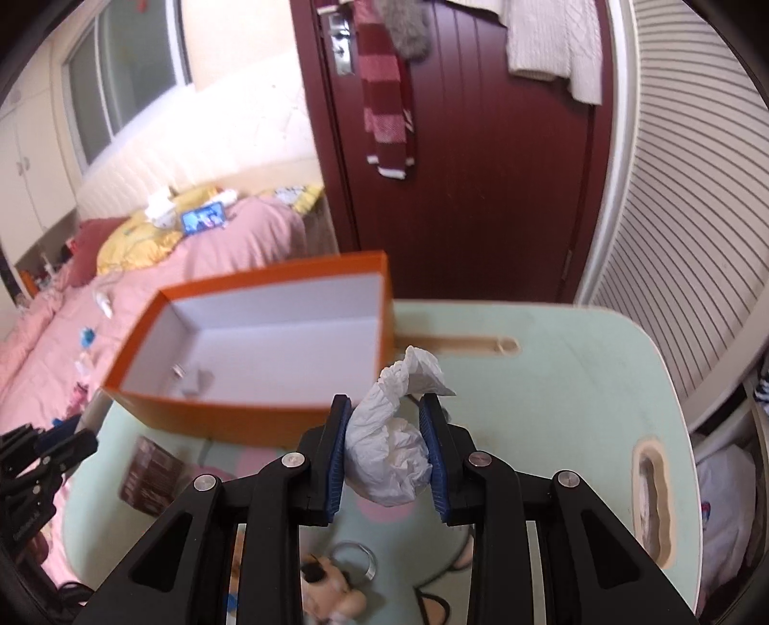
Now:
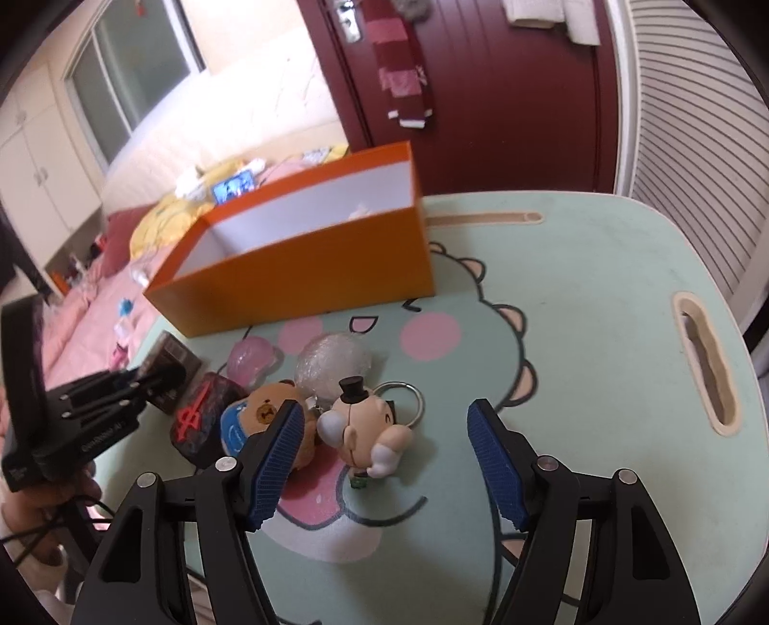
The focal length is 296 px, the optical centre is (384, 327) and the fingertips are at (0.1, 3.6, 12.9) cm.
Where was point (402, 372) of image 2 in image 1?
[357, 533]
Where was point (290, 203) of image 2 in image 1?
[255, 297]
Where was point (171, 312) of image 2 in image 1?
[127, 406]
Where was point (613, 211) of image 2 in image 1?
[595, 334]
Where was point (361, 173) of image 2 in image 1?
[331, 280]
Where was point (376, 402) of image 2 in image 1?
[333, 584]
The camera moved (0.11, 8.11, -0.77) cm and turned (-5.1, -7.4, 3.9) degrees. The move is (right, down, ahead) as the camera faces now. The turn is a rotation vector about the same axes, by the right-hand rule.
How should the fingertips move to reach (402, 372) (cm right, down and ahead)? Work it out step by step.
In image 1: (357, 533)
Lens distortion: too large to triangulate
Depth by eye: about 16.0 cm
Right of the camera = (x - centre x) * depth / focal length = (402 - 384) * 16.0 / 296 = 1.0 cm
Down from the camera = (y - centre y) * depth / focal length = (372 - 327) * 16.0 / 296 = 2.4 cm
From the fingertips = (right, down, depth) - fingertips = (1.0, 2.4, 16.0) - (0.1, 3.6, 12.9) = (0.9, -1.2, 3.1) cm
Between the fingers? no
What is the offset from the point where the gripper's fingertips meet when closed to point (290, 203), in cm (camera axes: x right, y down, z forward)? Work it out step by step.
In image 1: (255, 297)
Lens distortion: too large to triangulate
Depth by eye: about 26.5 cm
Right of the camera: about -9.3 cm
Down from the camera: about -12.3 cm
From the fingertips = (right, down, depth) - fingertips = (-9.3, -12.3, 26.5) - (0.1, 3.6, 12.9) = (-9.4, -15.9, 13.6) cm
Between the fingers? no
